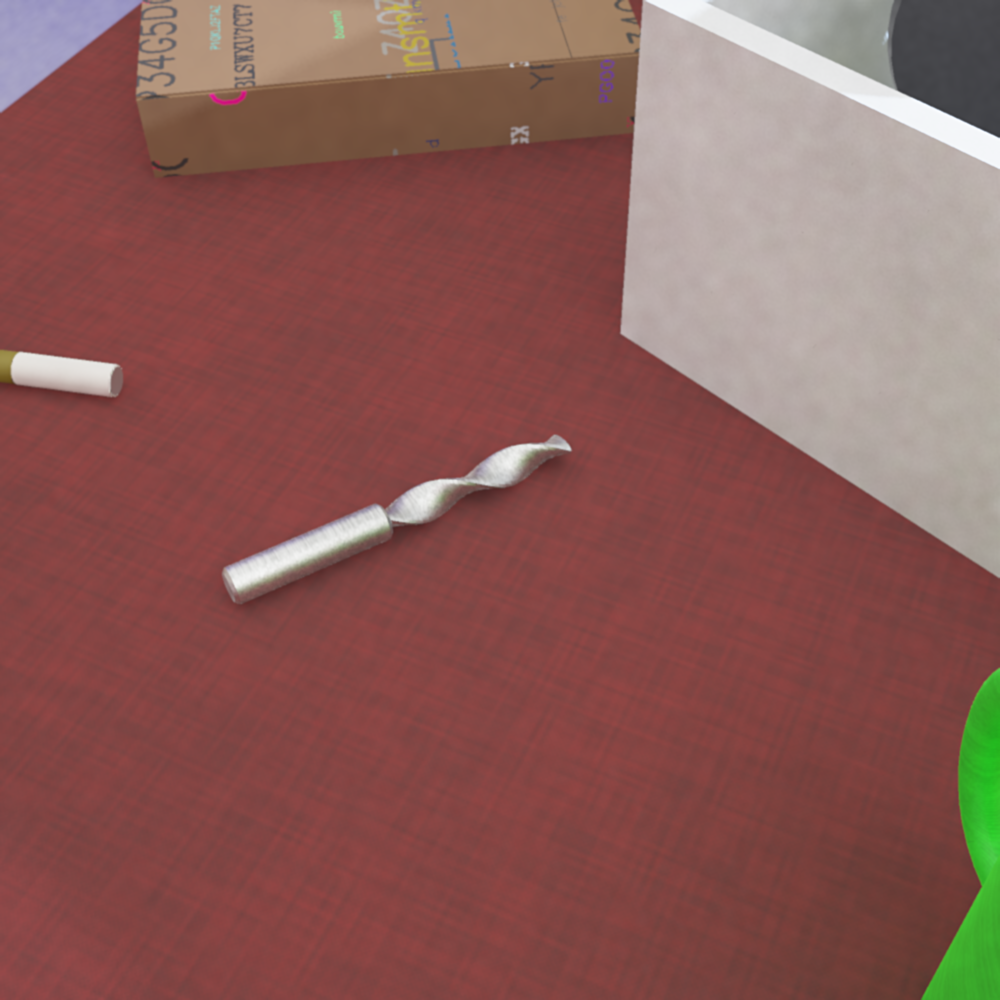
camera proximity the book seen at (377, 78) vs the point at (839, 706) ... point at (839, 706)
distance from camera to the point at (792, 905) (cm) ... 32.4
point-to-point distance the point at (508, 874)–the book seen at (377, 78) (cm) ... 30.9
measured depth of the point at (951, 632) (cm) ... 37.6
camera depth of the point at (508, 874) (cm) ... 33.0
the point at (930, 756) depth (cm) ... 35.0
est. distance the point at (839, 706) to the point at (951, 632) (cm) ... 4.2
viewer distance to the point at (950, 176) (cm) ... 32.9
